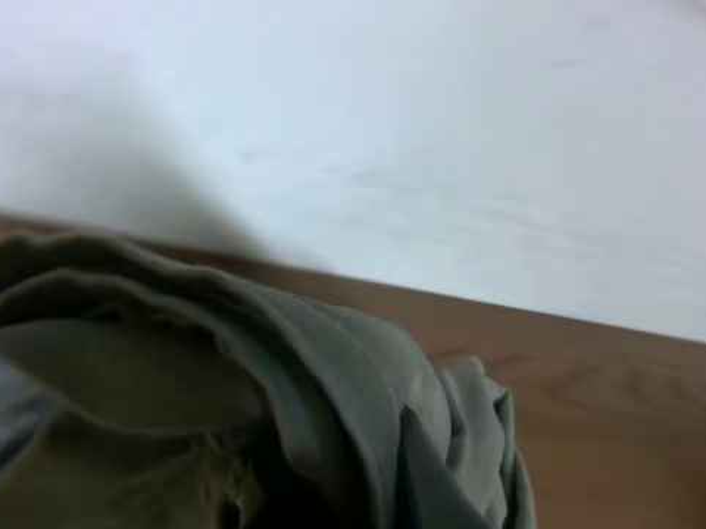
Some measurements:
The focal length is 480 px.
Taking depth into account, what's the distance between pixel (624, 429) and pixel (400, 100)? I need it in centimeters. Answer: 47.4 centimeters
how far is pixel (559, 429) from pixel (662, 390) in real life
I need it in centimeters. Answer: 21.3 centimeters
How far does pixel (309, 62) lie from the point of view of this shot? I need it in centimeters. Answer: 32.3 centimeters
How far apart, point to point, are pixel (509, 162) and pixel (309, 62)? I need it in centimeters. Answer: 18.7 centimeters
Give the depth of pixel (559, 429) relative to the camera. I need it in centimeters. Answer: 51.8 centimeters
What depth would a depth sensor at the camera report for pixel (400, 100)? I need it in centimeters. Answer: 34.9 centimeters
Am I right that pixel (509, 162) is closer to the camera than pixel (624, 429), or not? (Y/N) Answer: Y
What's the depth of pixel (683, 279) in this frame? I need it in centimeters. Answer: 56.3 centimeters
